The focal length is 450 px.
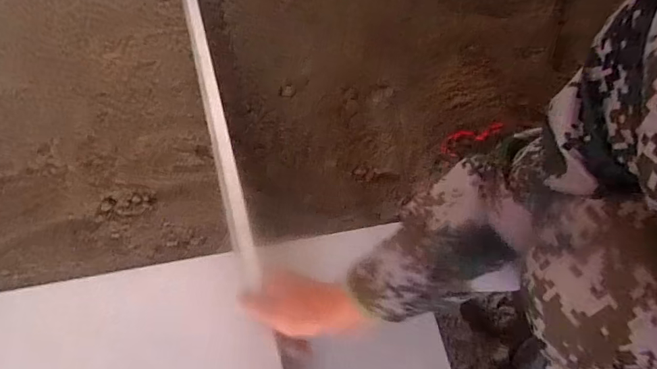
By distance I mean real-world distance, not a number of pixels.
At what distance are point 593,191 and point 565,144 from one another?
0.120 feet

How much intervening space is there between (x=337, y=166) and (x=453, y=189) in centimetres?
27.9

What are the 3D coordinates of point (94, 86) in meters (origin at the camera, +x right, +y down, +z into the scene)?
(-0.437, -0.183, 0.843)

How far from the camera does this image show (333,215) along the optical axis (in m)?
0.670

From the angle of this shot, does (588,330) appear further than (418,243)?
No

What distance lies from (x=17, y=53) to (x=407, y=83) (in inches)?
30.10

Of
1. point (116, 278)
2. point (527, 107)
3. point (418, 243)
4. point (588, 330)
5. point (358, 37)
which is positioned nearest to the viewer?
point (588, 330)

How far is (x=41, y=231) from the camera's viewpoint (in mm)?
670

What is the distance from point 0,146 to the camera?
2.501 ft

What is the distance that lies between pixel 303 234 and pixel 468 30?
1.834 ft

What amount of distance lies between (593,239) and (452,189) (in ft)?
0.634

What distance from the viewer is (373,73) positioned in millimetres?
835

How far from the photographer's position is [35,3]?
3.257 ft

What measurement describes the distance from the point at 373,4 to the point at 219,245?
0.629 meters

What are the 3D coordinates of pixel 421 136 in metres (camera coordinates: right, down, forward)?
(0.154, -0.079, 0.747)

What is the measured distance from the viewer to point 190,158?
2.421 feet

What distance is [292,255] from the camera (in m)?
0.628

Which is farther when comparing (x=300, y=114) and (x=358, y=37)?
(x=358, y=37)

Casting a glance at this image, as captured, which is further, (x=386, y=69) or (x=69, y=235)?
(x=386, y=69)

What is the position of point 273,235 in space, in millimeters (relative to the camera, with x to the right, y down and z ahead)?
(-78, 72, 642)

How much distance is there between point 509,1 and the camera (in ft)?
3.115

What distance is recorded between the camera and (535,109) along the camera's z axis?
77.1 cm

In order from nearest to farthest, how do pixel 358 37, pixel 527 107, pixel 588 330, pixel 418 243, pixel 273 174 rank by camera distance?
pixel 588 330, pixel 418 243, pixel 273 174, pixel 527 107, pixel 358 37
